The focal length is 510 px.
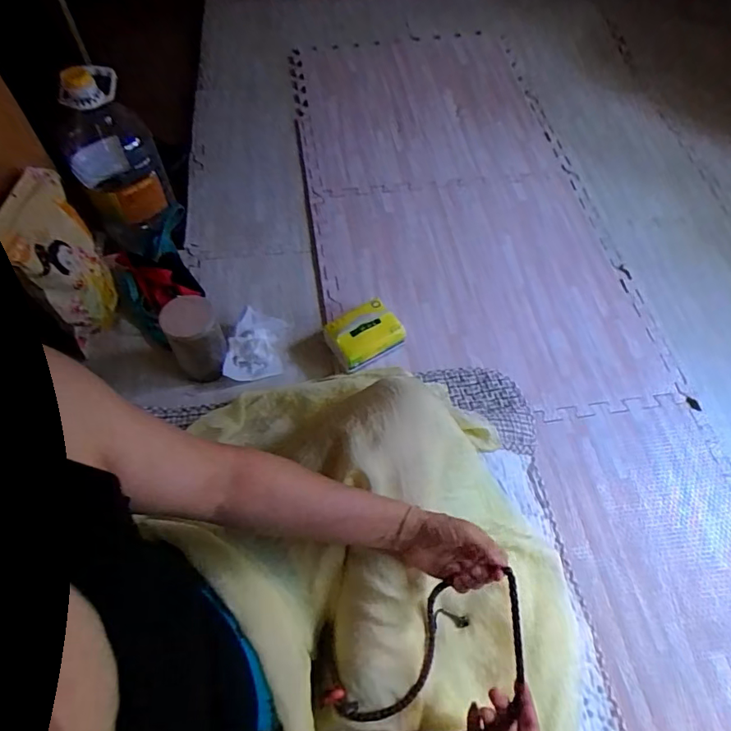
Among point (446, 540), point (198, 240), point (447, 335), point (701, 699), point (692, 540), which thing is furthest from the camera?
point (198, 240)

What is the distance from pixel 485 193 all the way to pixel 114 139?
761 mm

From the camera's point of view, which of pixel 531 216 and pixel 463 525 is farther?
pixel 531 216

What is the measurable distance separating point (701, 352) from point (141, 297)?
1.052 meters

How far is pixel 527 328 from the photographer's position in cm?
99.4

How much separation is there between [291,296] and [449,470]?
516 mm

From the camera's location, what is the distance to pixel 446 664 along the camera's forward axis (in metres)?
0.614

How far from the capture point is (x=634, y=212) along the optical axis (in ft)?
3.817

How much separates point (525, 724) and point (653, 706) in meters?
0.283

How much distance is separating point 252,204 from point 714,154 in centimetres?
115.0

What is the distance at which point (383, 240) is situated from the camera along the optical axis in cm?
106.4

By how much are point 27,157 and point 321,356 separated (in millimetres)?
599

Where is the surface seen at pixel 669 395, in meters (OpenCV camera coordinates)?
(0.536, 0.053, 0.904)

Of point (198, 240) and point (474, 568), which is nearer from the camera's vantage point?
point (474, 568)

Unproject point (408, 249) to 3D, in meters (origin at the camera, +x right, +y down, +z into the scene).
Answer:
(0.088, -0.238, 1.049)

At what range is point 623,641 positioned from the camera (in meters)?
0.703

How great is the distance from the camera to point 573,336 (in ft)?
3.207

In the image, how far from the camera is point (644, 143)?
4.194ft

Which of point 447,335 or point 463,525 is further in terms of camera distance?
point 447,335

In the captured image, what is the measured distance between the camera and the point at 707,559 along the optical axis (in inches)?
30.17

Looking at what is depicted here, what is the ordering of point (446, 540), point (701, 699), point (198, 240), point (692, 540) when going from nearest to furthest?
1. point (446, 540)
2. point (701, 699)
3. point (692, 540)
4. point (198, 240)

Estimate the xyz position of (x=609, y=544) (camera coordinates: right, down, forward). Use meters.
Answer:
(0.369, 0.270, 0.774)

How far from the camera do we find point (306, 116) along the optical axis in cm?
131.3
